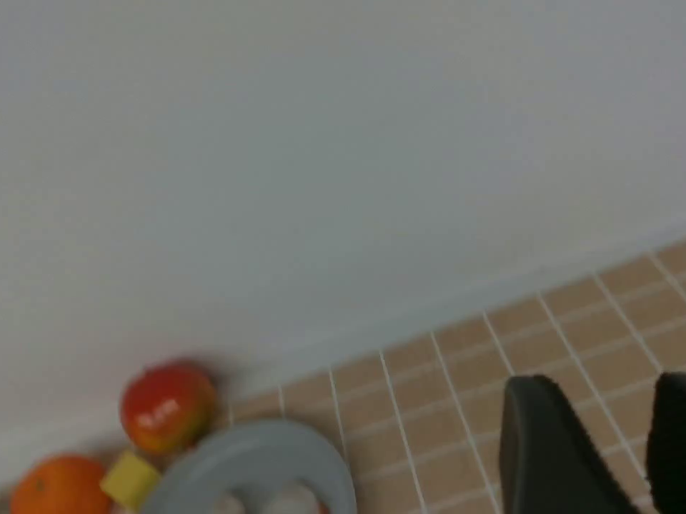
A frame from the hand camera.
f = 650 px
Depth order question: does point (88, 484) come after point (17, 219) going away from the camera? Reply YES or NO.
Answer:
YES
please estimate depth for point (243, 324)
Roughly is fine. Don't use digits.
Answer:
Fifty-six centimetres
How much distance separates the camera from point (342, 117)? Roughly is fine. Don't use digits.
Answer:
Forty-three centimetres
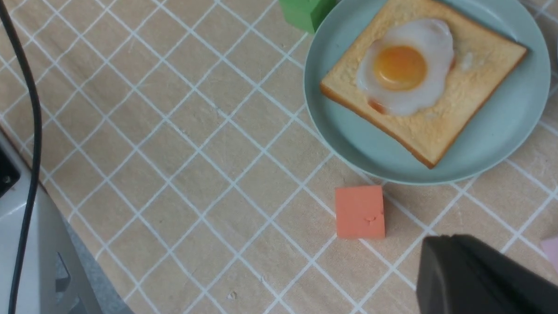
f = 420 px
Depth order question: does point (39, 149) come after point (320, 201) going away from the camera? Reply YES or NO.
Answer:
YES
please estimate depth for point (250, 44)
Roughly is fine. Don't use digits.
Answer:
Forty-one centimetres
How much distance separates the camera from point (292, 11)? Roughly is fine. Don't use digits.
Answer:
Thirty-seven centimetres
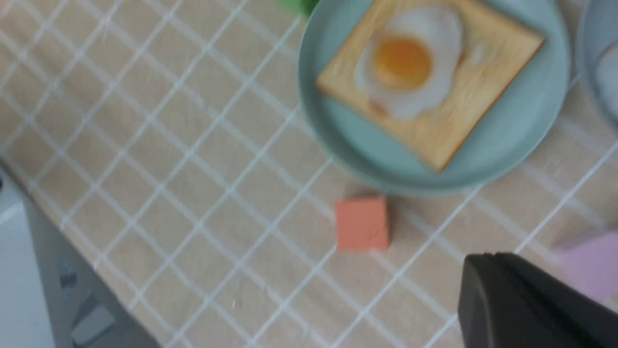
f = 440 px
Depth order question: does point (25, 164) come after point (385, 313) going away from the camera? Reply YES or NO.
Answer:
YES
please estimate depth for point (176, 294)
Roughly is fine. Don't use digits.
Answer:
Thirty-six centimetres
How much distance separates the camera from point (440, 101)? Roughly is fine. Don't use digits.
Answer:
Thirty-one centimetres
